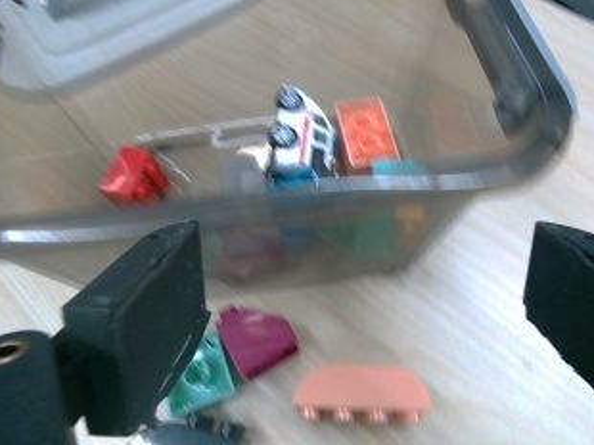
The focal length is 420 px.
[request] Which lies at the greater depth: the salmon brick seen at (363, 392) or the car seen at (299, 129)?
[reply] It's the car.
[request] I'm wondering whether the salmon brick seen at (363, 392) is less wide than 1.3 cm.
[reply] nope
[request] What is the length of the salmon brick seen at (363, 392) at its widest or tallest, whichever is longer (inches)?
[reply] Somewhere around 2.4 in.
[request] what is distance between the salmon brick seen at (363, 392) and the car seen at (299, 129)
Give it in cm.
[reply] About 14.7 cm.
